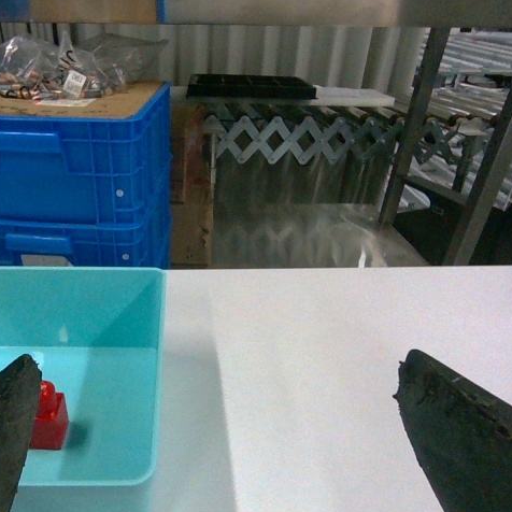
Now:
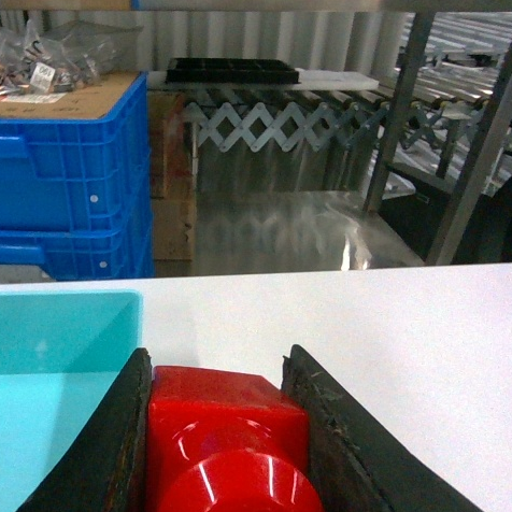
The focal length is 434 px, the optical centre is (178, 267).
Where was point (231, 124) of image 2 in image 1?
[249, 136]
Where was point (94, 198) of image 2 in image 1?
[119, 192]
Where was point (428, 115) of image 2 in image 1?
[444, 131]
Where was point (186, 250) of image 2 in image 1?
[203, 254]
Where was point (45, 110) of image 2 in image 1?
[77, 112]
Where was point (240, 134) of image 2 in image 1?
[257, 147]
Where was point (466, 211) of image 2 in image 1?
[479, 221]
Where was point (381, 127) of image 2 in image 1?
[397, 143]
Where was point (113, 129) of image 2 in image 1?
[139, 129]
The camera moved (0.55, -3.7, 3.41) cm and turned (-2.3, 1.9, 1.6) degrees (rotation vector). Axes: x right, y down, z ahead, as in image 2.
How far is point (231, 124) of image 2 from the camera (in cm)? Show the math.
Match in image 1: (249, 136)
Lens distortion: small
Corrected for the turn = (249, 136) rotated by (2.3, -1.9, -1.6) degrees = (231, 116)
Parallax in y = 116 - 124 = -8 px, too small to triangulate
Depth by eye: about 145.2 cm
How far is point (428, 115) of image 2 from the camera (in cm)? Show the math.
Match in image 1: (444, 131)
Lens distortion: small
Corrected for the turn = (444, 131) rotated by (2.3, -1.9, -1.6) degrees = (424, 107)
Parallax in y = 107 - 115 = -8 px, too small to triangulate
Depth by eye: about 147.2 cm
